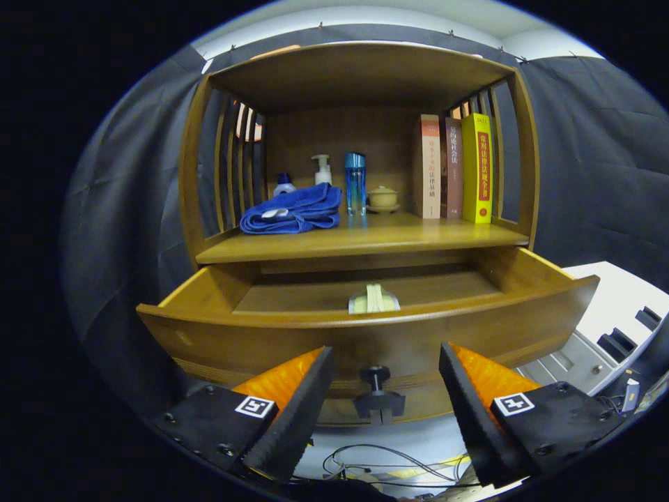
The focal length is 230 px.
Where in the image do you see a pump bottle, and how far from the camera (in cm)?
[322,169], 57.5 cm

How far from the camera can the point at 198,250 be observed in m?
0.334

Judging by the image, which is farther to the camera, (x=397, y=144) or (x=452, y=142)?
(x=397, y=144)

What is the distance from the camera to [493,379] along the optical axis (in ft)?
0.238

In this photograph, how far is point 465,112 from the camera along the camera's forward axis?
1.351 ft

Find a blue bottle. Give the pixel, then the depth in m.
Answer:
(355, 183), 0.560 m

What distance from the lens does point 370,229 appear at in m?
0.386

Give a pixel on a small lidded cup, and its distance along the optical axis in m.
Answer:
[383, 199], 0.543 m

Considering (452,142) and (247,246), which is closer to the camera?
(247,246)

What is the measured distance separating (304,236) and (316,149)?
36.4 centimetres

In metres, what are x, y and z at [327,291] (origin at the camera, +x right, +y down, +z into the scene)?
(-0.016, 0.087, 0.429)

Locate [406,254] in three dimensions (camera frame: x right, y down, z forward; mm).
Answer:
(156, 9, 478)

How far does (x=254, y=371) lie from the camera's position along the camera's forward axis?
184 millimetres

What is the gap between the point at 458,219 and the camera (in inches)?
17.58

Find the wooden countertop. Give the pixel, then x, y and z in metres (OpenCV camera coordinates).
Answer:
[420,237], at (0.123, -0.023, 0.312)

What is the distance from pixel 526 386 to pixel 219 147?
540 mm

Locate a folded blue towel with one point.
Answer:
[293, 210]

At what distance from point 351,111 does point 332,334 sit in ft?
2.155

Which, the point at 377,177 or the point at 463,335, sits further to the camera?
the point at 377,177

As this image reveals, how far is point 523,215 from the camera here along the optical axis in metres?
0.277

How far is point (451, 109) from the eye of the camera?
1.564ft

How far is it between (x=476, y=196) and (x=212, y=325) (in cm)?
47.9
